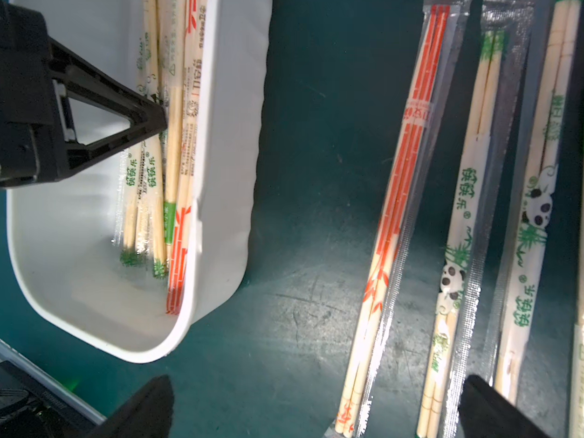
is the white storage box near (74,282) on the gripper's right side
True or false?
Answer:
false
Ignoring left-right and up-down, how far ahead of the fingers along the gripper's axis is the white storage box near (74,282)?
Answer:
11.6 cm
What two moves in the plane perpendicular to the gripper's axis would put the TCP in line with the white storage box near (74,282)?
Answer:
16.5 cm left / 4.3 cm down
